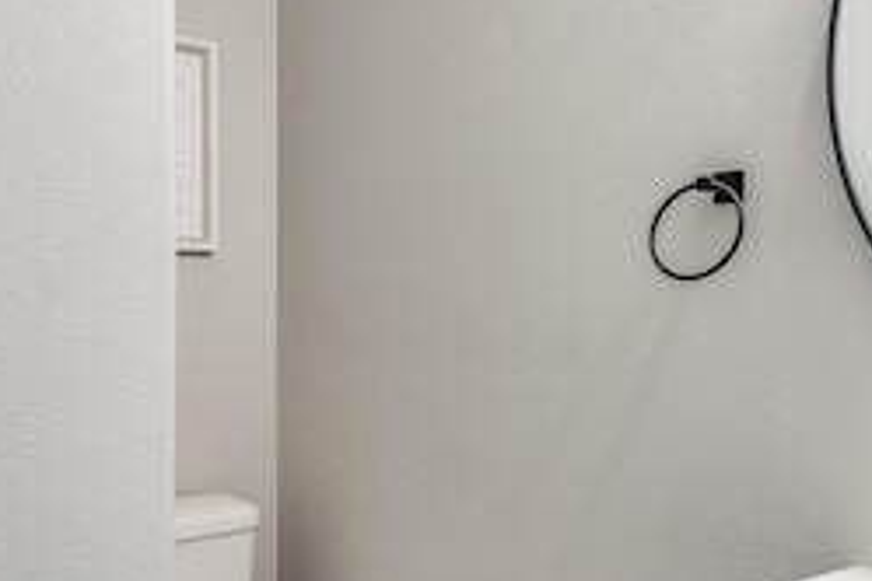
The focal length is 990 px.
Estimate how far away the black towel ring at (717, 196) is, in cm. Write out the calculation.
Edge pixels: (697, 175), (697, 283)
Actual size ≈ 16.6 cm
Size in the image = 283 - 175 = 108 px
Distance = focal length × actual size / size in the image = 990 × 16.6 / 108 = 152.2 cm
